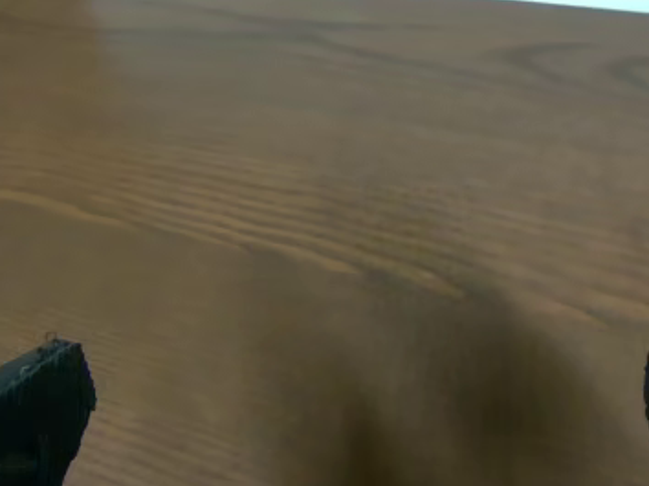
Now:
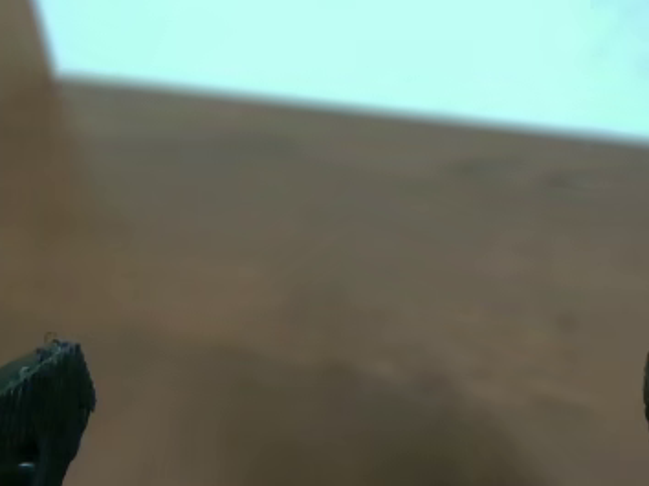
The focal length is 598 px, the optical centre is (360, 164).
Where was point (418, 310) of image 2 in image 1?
[466, 214]
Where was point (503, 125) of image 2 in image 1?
[565, 6]
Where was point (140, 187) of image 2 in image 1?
[163, 80]
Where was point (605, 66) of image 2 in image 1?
out of view
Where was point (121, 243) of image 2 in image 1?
[145, 140]
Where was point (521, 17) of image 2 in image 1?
out of view
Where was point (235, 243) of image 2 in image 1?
[265, 139]
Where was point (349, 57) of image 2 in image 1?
out of view
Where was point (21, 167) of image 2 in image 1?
[39, 60]
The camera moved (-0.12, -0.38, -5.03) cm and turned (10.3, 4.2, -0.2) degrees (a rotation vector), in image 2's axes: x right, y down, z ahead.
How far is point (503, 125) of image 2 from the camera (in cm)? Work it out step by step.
Match in image 1: (565, 6)
Lens distortion: small
Without the rotation = (565, 6) rotated by (-10.3, -4.2, 0.2) degrees = (512, 120)
Disparity in x = 512 - 503 = 9 px, too small to triangulate
Estimated depth ≈ 65.5 cm
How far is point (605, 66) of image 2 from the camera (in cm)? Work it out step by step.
Match in image 1: out of view, so can't triangulate
Estimated depth ≈ 59.2 cm
